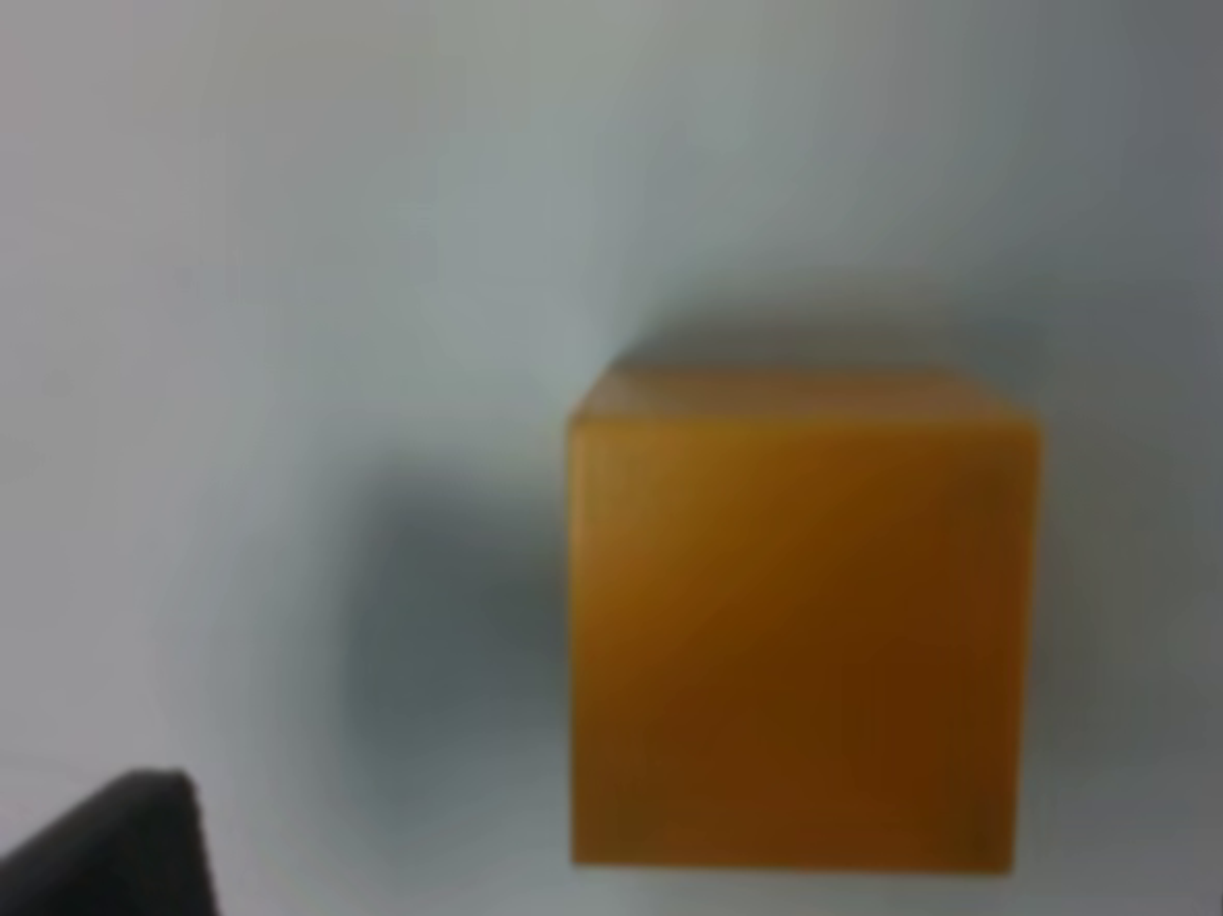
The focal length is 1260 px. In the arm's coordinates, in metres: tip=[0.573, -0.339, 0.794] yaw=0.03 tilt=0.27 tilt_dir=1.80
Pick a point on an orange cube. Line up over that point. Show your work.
Orange cube: pixel (801, 622)
Going straight down, the gripper lands at: (693, 813)
Offset right in the image ≈ 0.009 m
Offset up in the image ≈ 0.022 m
Image right, in the arm's axes = (cos(yaw), sin(yaw)) = (cos(0.03), sin(0.03)) = (1.000, 0.030)
Image up, in the arm's axes = (-sin(yaw), cos(yaw)) = (-0.030, 1.000)
Move = offset right * image right + offset up * image up = 0.009 * (1.000, 0.030) + 0.022 * (-0.030, 1.000) = (0.008, 0.022) m
Goal = tip + move = (0.573, -0.339) + (0.008, 0.022) = (0.581, -0.317) m
Distance to move = sqrt(0.008^2 + 0.022^2) = 0.023 m
Lined up before the move (within 0.02 m)? 0.023 >= 0.02, so no
